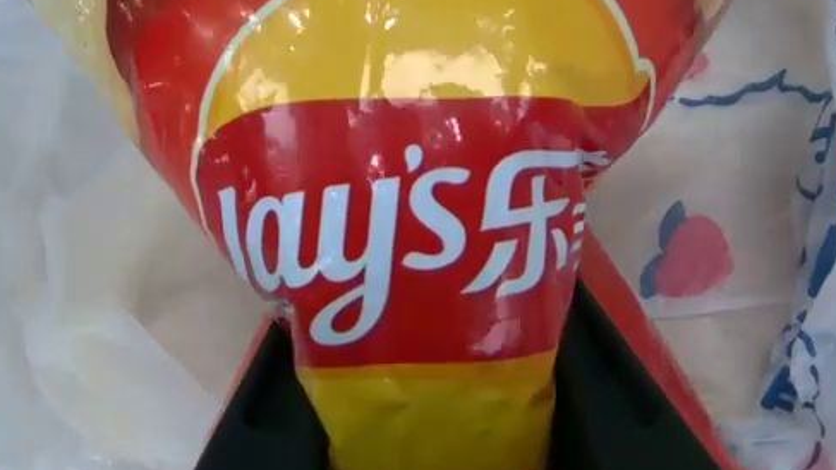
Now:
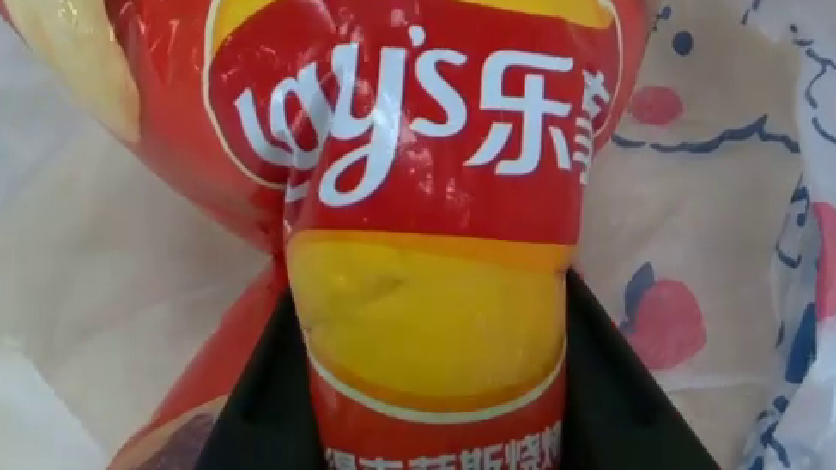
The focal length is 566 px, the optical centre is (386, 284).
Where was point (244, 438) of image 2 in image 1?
on the gripper
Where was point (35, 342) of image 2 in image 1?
[139, 299]
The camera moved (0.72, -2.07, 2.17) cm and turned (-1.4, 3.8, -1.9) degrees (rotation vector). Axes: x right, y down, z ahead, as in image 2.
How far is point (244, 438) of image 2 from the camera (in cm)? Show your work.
In image 1: it moves with the camera, so can't triangulate
Depth by eye ≈ 7.8 cm
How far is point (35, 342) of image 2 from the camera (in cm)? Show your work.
In image 1: (139, 299)
Lens distortion: small
Without the rotation = (139, 299) rotated by (1.4, -3.8, 1.9) degrees = (93, 276)
Disparity in y = 276 - 342 = -66 px
Pixels from centre = 276 - 284 = -8 px
Depth = (focal length × move down - pixels from centre × move ahead) / disparity = (566 × (-2.07) - (-8) × 2.17) / (-66) = (-1171.62 - (-17.36)) / (-66) = -1154.26 / (-66) = 17.5 cm
